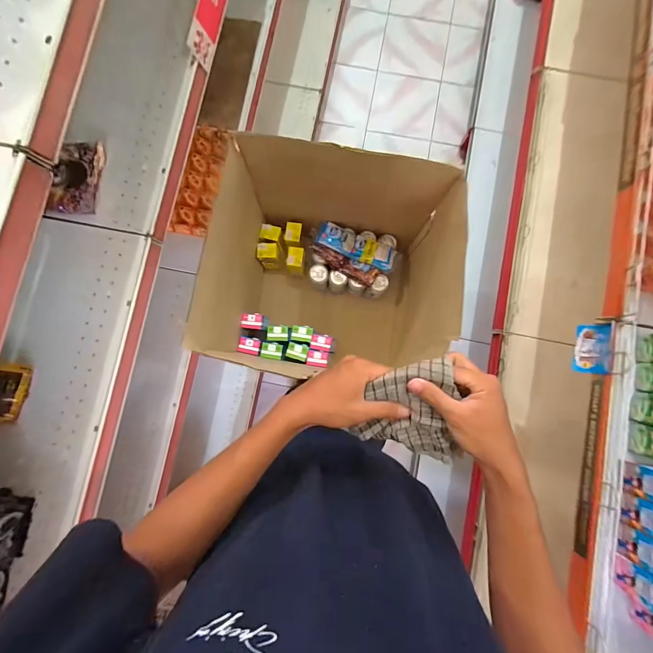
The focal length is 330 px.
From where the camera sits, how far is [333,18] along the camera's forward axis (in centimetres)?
136.1

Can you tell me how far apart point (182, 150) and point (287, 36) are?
3.618 feet

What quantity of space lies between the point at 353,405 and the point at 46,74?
476 millimetres

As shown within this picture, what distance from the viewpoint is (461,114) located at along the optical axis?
4.812 feet

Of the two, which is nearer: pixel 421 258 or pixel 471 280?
pixel 421 258

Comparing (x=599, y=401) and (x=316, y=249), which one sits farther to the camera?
(x=316, y=249)

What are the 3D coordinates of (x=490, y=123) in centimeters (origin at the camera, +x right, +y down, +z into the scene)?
(69.8, -86.4, 141.1)

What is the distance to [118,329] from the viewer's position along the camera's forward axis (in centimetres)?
55.0

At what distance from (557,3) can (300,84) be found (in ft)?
2.84

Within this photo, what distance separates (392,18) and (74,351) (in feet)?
6.03

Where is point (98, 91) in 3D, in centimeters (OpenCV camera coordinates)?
(-38.1, -39.1, 55.2)

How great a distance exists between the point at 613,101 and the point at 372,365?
1211 mm

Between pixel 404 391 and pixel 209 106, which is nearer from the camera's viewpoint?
pixel 404 391

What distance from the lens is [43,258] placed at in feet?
1.85

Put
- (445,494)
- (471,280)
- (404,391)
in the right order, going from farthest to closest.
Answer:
(471,280), (445,494), (404,391)

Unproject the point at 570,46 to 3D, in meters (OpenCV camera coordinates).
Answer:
(0.766, -0.880, 1.041)

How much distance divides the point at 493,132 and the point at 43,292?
1.63 meters

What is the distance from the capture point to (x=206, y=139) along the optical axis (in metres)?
0.86

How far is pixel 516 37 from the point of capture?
1.36 meters

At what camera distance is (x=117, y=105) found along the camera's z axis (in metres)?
0.57

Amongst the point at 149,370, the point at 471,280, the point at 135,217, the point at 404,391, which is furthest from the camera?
the point at 471,280

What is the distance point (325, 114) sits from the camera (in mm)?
1516

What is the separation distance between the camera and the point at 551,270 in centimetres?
104.0
